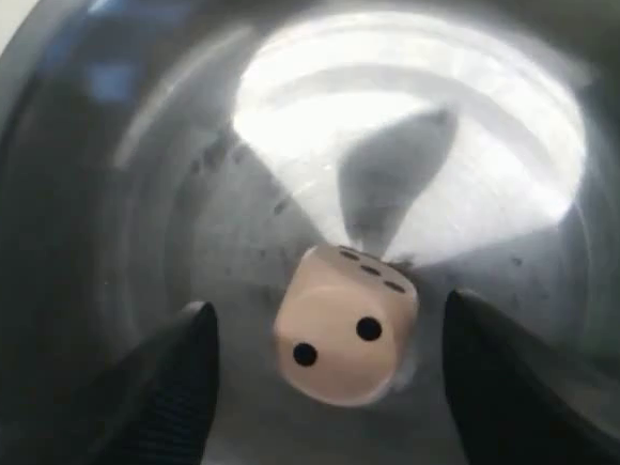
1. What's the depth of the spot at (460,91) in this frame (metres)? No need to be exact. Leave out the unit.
0.13
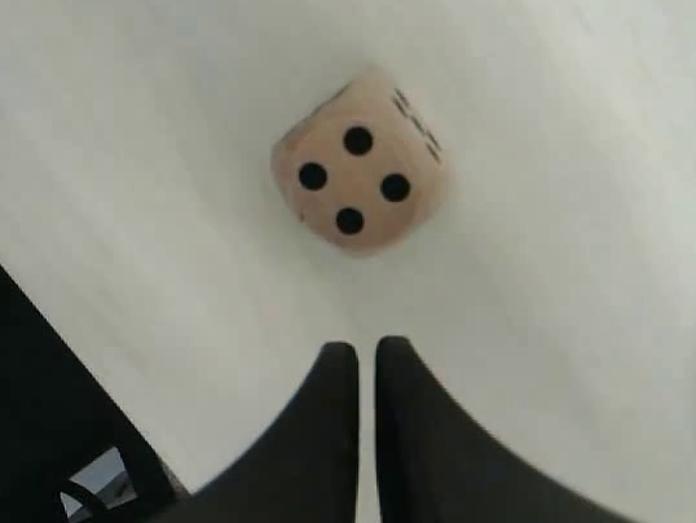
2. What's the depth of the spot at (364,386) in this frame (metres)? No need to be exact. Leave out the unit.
0.18
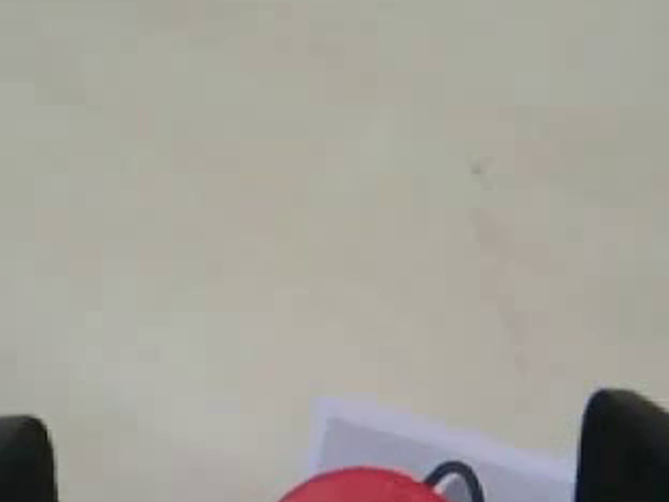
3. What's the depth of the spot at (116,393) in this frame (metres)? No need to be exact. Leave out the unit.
0.22
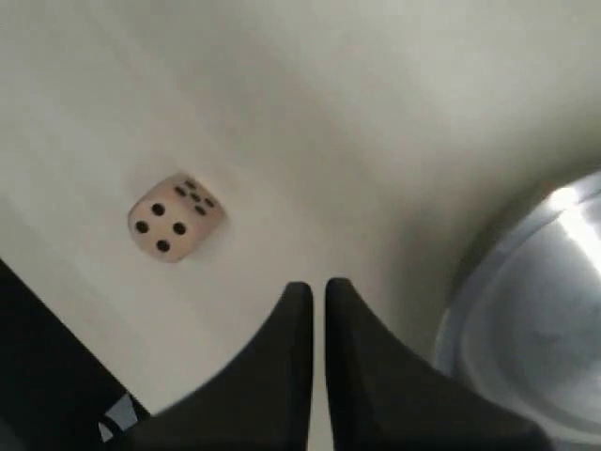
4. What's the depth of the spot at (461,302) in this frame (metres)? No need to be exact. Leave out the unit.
0.16
